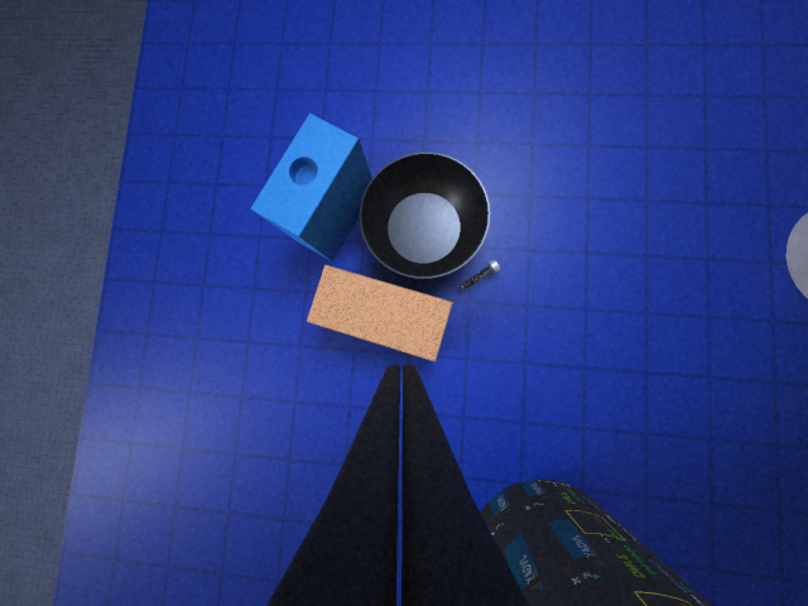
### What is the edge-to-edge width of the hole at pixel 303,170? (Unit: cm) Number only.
2

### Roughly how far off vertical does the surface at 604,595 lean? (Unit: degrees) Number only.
1

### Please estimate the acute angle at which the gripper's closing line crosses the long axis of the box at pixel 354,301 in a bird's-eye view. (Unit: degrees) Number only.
16

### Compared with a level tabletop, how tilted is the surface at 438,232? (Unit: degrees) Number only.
0

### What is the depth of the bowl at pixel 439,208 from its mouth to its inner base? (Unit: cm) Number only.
3

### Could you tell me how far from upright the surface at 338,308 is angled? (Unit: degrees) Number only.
90

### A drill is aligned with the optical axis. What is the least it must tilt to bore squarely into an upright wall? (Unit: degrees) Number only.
84

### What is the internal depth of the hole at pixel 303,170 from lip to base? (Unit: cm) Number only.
1

